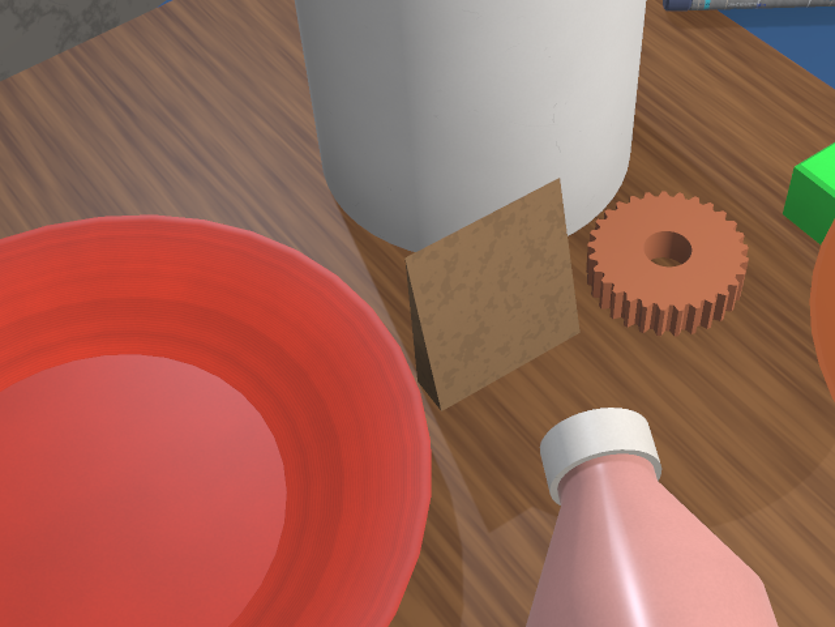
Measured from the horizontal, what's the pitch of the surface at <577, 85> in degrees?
90 degrees
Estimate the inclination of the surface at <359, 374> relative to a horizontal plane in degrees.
27 degrees
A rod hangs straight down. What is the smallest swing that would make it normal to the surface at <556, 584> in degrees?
55 degrees
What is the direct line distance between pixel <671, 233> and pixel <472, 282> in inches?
3.2 inches
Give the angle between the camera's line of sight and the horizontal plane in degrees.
51 degrees
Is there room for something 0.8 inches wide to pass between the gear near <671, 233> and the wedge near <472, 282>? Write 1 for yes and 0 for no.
0
